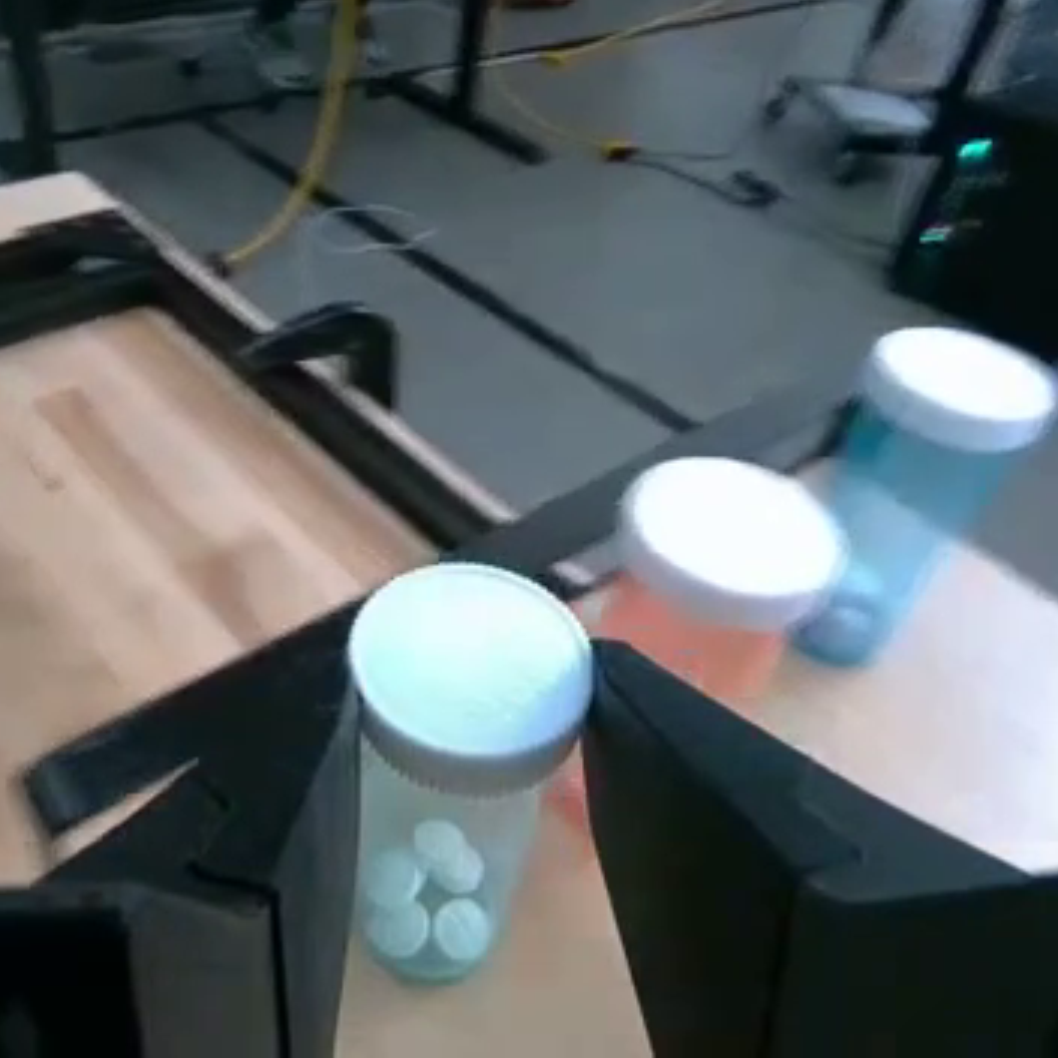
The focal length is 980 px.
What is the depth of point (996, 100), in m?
2.196
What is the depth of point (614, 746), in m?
0.088
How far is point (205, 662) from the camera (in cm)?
36.2
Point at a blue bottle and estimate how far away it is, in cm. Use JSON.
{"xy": [963, 398], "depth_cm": 15.4}
